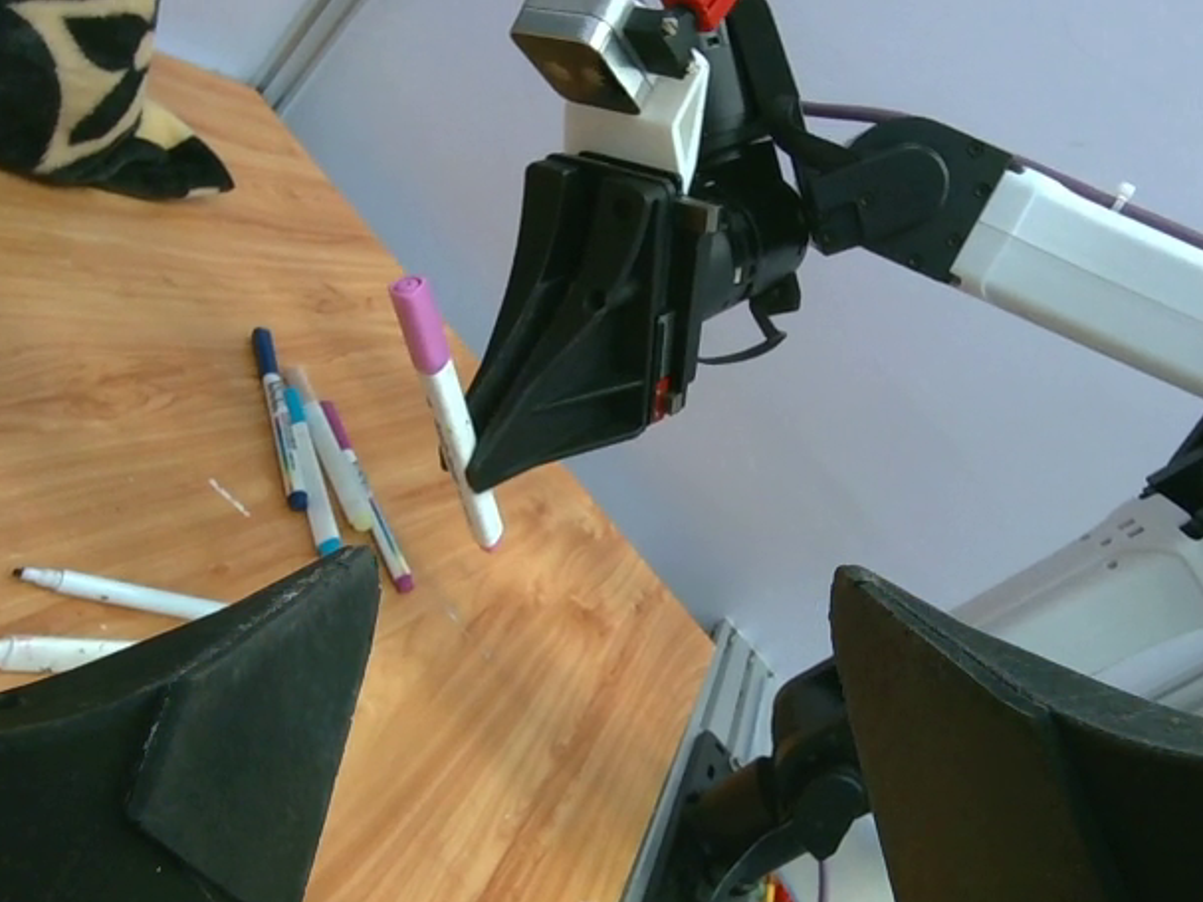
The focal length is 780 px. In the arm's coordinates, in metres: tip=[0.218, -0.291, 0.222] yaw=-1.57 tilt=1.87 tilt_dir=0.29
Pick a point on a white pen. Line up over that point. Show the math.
White pen: pixel (66, 581)
Going straight down, the gripper lands: below the picture
Gap right in the picture ≈ -0.090 m
Gap up in the picture ≈ 0.114 m
Picture right, in the arm's axes = (cos(yaw), sin(yaw)) = (cos(-1.57), sin(-1.57)) = (0.001, -1.000)
Picture up, in the arm's axes = (-sin(yaw), cos(yaw)) = (1.000, 0.001)
Move = gap right × picture right + gap up × picture up = -0.090 × (0.001, -1.000) + 0.114 × (1.000, 0.001) = (0.114, 0.090) m
New position = tip + move = (0.218, -0.291) + (0.114, 0.090) = (0.332, -0.201) m
Distance to move = √(0.114² + 0.090²) = 0.145 m
Lined up already (within 0.02 m)? 0.145 ≥ 0.02, so no
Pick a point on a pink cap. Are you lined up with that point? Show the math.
Pink cap: pixel (409, 294)
Going straight down, the gripper lands: below the picture
Gap right in the picture ≈ -0.063 m
Gap up in the picture ≈ 0.111 m
Picture right, in the arm's axes = (cos(yaw), sin(yaw)) = (cos(-1.57), sin(-1.57)) = (0.001, -1.000)
Picture up, in the arm's axes = (-sin(yaw), cos(yaw)) = (1.000, 0.001)
Move = gap right × picture right + gap up × picture up = -0.063 × (0.001, -1.000) + 0.111 × (1.000, 0.001) = (0.111, 0.063) m
New position = tip + move = (0.218, -0.291) + (0.111, 0.063) = (0.329, -0.228) m
Distance to move = √(0.111² + 0.063²) = 0.128 m
Lined up (within 0.02 m)? 0.128 ≥ 0.02, so no
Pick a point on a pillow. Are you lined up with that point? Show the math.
Pillow: pixel (52, 70)
Going straight down, the gripper lands: below the picture
Gap right in the picture ≈ -0.263 m
Gap up in the picture ≈ 0.295 m
Picture right, in the arm's axes = (cos(yaw), sin(yaw)) = (cos(-1.57), sin(-1.57)) = (0.001, -1.000)
Picture up, in the arm's axes = (-sin(yaw), cos(yaw)) = (1.000, 0.001)
Move = gap right × picture right + gap up × picture up = -0.263 × (0.001, -1.000) + 0.295 × (1.000, 0.001) = (0.295, 0.263) m
New position = tip + move = (0.218, -0.291) + (0.295, 0.263) = (0.513, -0.028) m
Distance to move = √(0.295² + 0.263²) = 0.395 m
Lined up (within 0.02 m)? 0.395 ≥ 0.02, so no
